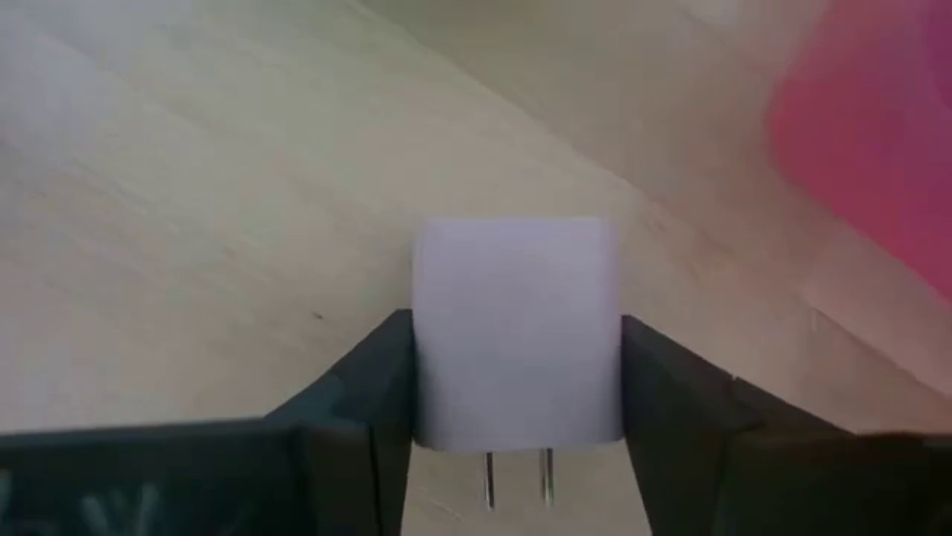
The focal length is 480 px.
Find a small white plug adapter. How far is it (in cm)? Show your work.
Pixel: (515, 335)
Edges: (418, 364), (619, 359)
Span in the image = √((619 - 418)² + (364 - 359)²) = 201 px
Real span ≈ 3.9 cm
Depth = focal length × real span / span in the image = 480 × 3.9 / 201 = 9.3 cm
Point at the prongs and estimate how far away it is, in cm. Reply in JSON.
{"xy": [490, 480], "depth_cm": 11.0}
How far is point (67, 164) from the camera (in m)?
0.11
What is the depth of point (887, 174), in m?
0.12
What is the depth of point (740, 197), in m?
0.12
